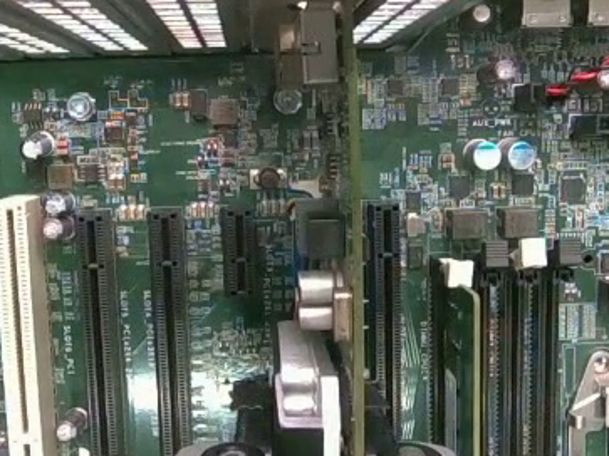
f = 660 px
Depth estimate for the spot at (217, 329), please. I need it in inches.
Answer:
I'd say 7.7 inches.
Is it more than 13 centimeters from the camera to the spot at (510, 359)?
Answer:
yes
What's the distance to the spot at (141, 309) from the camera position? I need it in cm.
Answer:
Around 19.2 centimeters.
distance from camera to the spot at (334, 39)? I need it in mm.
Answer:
Depth: 102 millimeters.
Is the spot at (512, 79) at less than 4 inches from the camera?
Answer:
no
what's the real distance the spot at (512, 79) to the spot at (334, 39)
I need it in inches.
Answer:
Somewhere around 4.0 inches.
